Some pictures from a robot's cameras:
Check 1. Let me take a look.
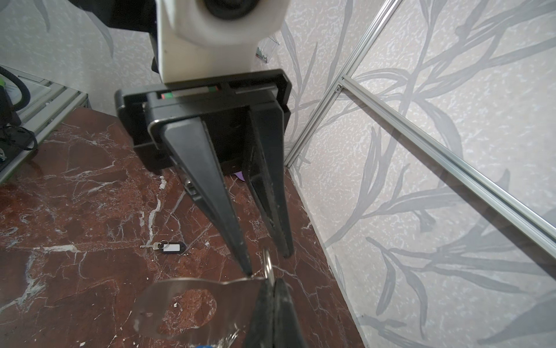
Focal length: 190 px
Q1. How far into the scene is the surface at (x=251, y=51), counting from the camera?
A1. Looks like 0.110 m.

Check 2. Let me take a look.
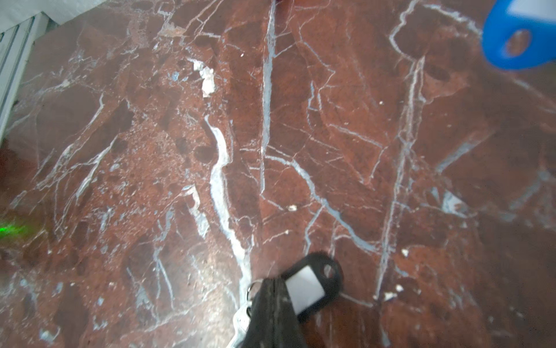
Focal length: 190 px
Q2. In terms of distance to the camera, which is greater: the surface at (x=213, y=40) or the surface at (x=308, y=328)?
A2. The surface at (x=213, y=40) is more distant.

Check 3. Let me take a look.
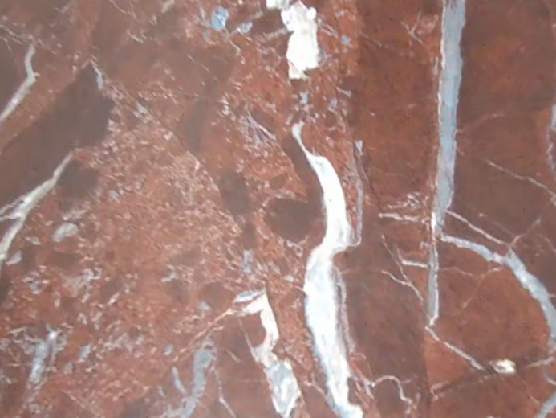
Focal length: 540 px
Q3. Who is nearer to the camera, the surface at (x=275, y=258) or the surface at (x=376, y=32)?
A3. the surface at (x=275, y=258)

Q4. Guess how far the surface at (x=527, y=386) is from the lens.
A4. Looks like 0.118 m.

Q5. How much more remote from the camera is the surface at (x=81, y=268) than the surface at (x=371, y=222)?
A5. I'd say 0.034 m.

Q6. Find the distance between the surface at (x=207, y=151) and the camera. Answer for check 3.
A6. Somewhere near 0.191 m.

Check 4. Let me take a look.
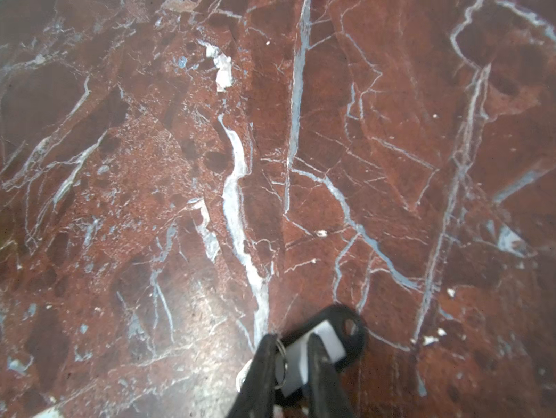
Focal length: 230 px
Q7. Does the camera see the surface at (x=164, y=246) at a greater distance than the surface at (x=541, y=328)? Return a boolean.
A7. true

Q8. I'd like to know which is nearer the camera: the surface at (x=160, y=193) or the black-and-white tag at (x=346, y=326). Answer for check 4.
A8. The black-and-white tag at (x=346, y=326) is in front.

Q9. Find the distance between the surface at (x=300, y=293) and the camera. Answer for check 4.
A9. Roughly 0.108 m from the viewpoint.

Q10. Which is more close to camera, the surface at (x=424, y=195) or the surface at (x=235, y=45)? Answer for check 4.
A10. The surface at (x=424, y=195) is the nearer one.

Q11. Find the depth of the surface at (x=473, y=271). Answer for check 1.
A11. Roughly 0.364 m.

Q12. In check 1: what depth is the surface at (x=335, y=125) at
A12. It's roughly 0.727 m from the lens.

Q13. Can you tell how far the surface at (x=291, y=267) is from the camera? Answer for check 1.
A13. Around 0.509 m.

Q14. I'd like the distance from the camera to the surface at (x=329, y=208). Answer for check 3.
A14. I'd estimate 0.163 m.

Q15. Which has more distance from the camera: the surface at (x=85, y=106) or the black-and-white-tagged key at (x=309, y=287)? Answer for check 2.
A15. The surface at (x=85, y=106), it's more distant.

